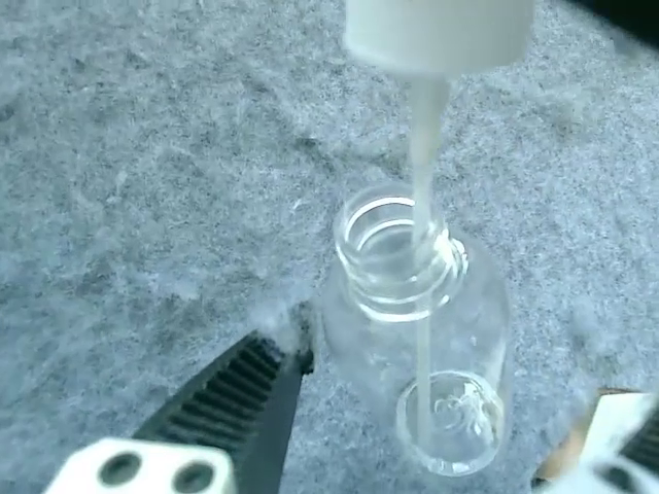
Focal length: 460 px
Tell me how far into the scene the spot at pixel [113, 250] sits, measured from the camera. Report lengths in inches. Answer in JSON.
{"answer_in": 6.2}
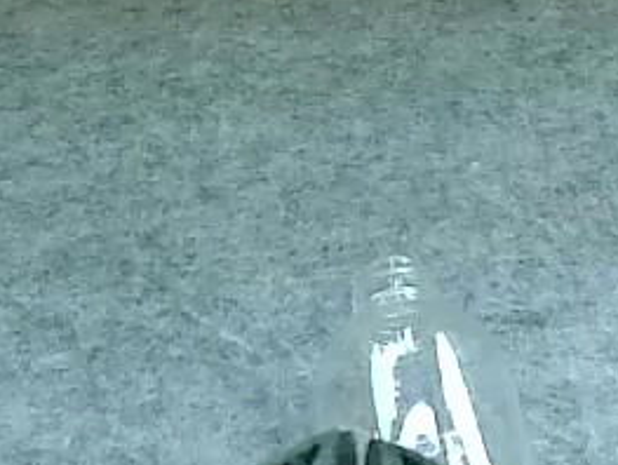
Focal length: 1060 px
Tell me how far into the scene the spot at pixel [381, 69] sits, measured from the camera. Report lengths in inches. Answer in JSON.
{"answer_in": 12.9}
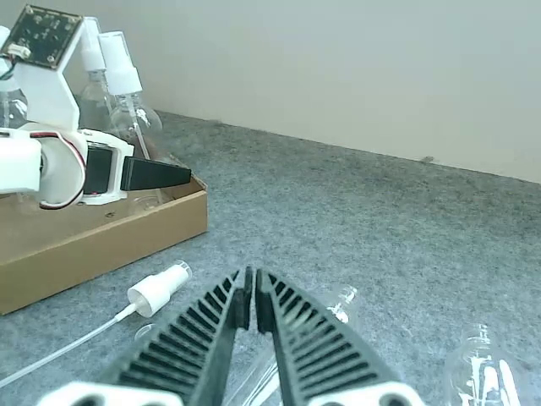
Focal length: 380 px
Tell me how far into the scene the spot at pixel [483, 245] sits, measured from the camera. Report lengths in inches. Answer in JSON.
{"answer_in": 12.6}
